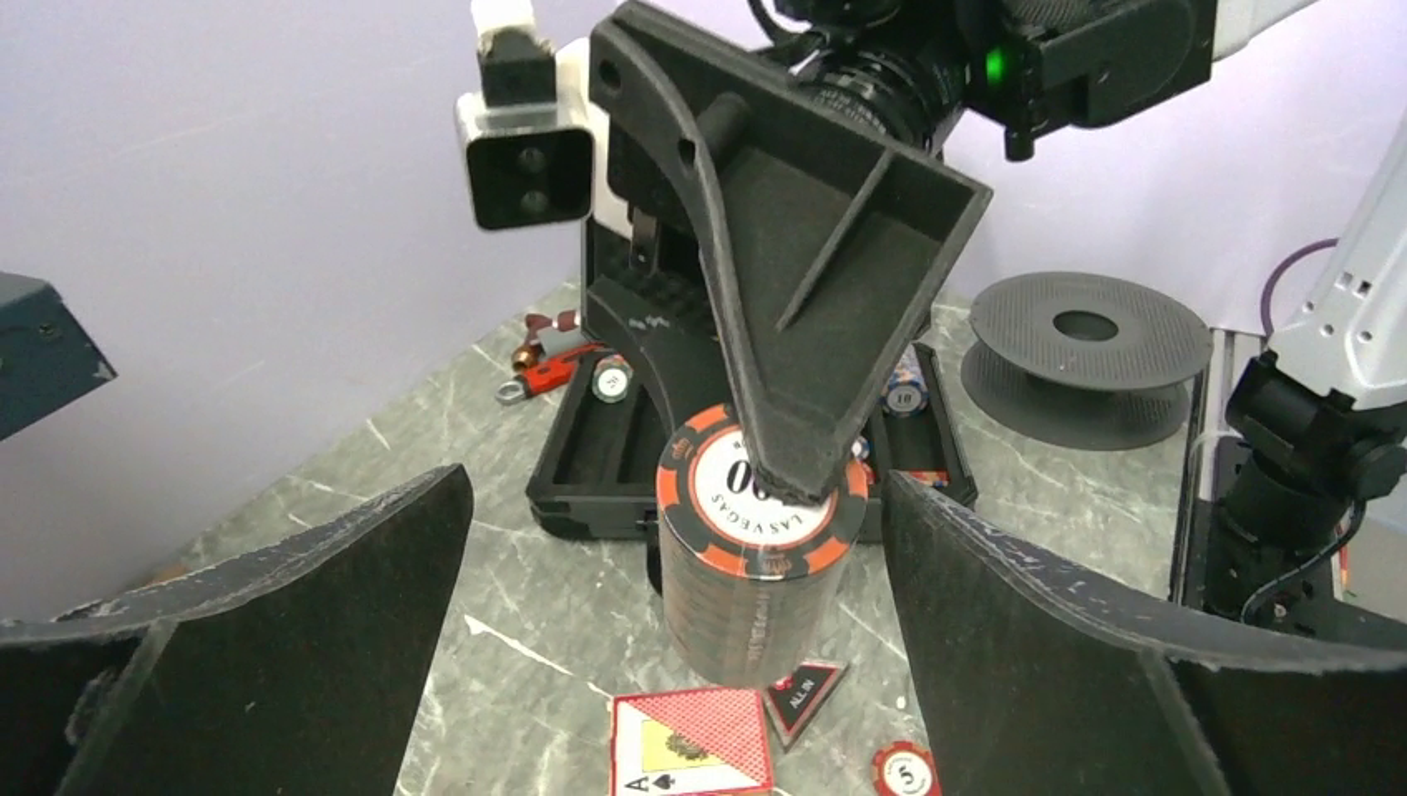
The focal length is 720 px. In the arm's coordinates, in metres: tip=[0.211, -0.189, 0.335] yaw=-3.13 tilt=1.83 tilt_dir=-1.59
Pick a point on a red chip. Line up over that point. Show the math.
Red chip: at (891, 763)
Spot straight below the gripper: (672, 486)
Offset right in the picture ≈ 0.084 m
Offset up in the picture ≈ 0.104 m, ignoring height (the point only appears below the landing spot because of the viewpoint)
Picture right, in the arm's axes = (cos(yaw), sin(yaw)) = (cos(-3.13), sin(-3.13)) = (-1.000, -0.012)
Picture up, in the arm's axes = (-sin(yaw), cos(yaw)) = (0.012, -1.000)
Move = offset right × picture right + offset up × picture up = 0.084 × (-1.000, -0.012) + 0.104 × (0.012, -1.000) = (-0.083, -0.105) m
New position = tip + move = (0.211, -0.189) + (-0.083, -0.105) = (0.128, -0.294) m
Distance to move = √((-0.083)² + (-0.105)²) = 0.134 m
Lined up before moving (within 0.02 m)? 0.134 ≥ 0.02, so no
